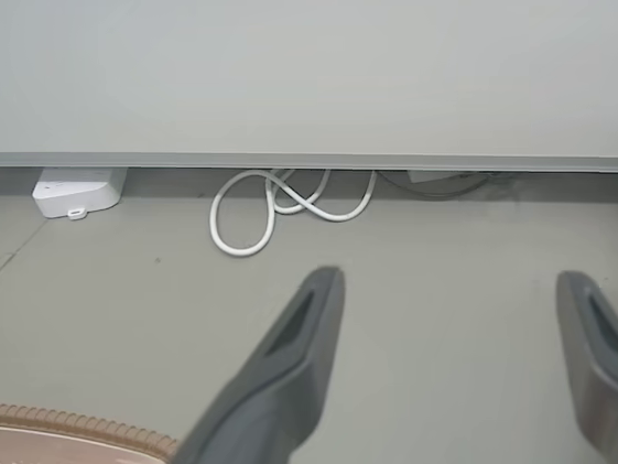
Which is closer to where the photo was taken from, pixel column 412, row 302 or pixel column 26, row 89?
[A] pixel column 412, row 302 [B] pixel column 26, row 89
[A] pixel column 412, row 302

Order pixel column 334, row 460 and pixel column 283, row 288 by distance to the camera: which is closest?
[A] pixel column 334, row 460 [B] pixel column 283, row 288
[A] pixel column 334, row 460

Does pixel column 91, row 396 sit beyond the 1000 millimeters mark from the camera?
[A] No [B] Yes
[A] No

What's the z-distance of pixel column 267, row 262 from the camera?
[A] 1068 millimeters [B] 640 millimeters
[B] 640 millimeters

Let me know the depth of pixel column 153, row 234.
[A] 714 millimeters [B] 171 millimeters [C] 444 millimeters [D] 275 millimeters
[A] 714 millimeters

What's the as-the-crow-flies distance from pixel column 412, row 302 to pixel column 26, row 89?
[A] 884 millimeters [B] 479 millimeters
[B] 479 millimeters

